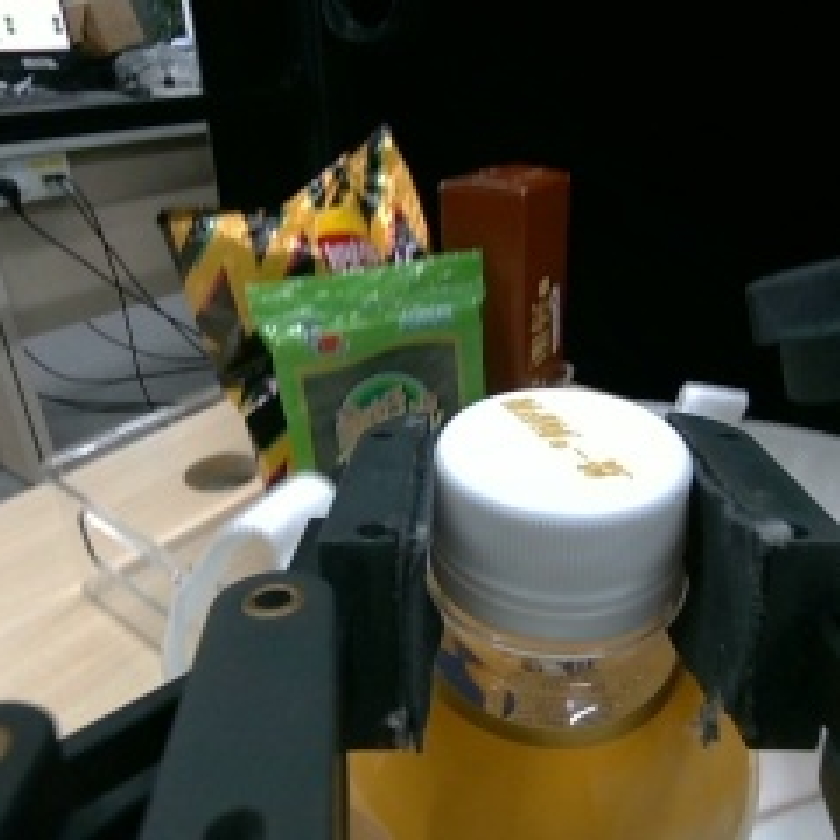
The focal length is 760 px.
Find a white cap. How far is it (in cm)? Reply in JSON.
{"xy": [561, 463], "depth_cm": 7.8}
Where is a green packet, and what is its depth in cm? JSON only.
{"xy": [369, 334], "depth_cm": 36.5}
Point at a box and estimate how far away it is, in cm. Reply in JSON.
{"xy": [505, 201], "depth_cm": 37.7}
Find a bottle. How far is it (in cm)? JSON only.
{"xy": [565, 754], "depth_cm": 7.8}
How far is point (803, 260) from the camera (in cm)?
106.9
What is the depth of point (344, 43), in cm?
129.0
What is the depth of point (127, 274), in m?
1.59
